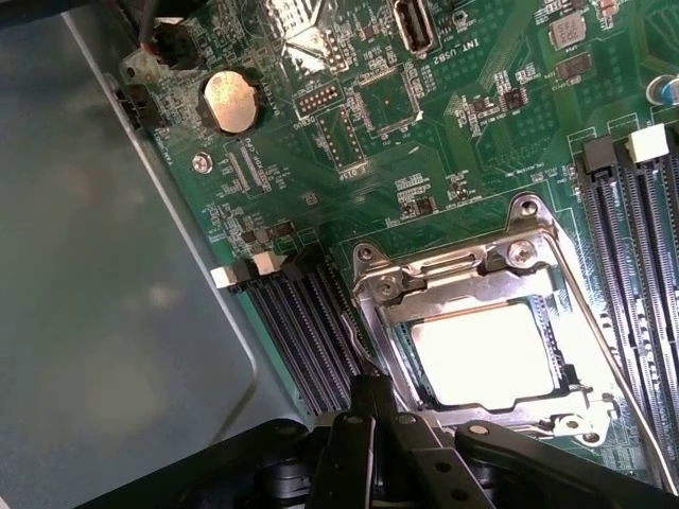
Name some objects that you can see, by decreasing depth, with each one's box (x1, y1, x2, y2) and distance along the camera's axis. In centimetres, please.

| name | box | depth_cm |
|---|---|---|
| black memory slot | [232, 246, 362, 415] | 16.8 |
| silver screw | [192, 152, 213, 174] | 15.8 |
| silver screw | [582, 433, 600, 443] | 15.7 |
| silver screw | [377, 276, 398, 299] | 15.1 |
| green motherboard | [120, 0, 679, 461] | 13.2 |
| silver screw | [507, 240, 537, 268] | 13.1 |
| silver screw | [521, 200, 538, 216] | 13.1 |
| black memory slot | [582, 170, 666, 437] | 11.9 |
| black memory slot | [616, 145, 679, 457] | 11.6 |
| silver screw | [398, 414, 417, 425] | 11.0 |
| black memory slot | [664, 128, 679, 256] | 10.9 |
| metal USB port | [394, 0, 435, 56] | 10.7 |

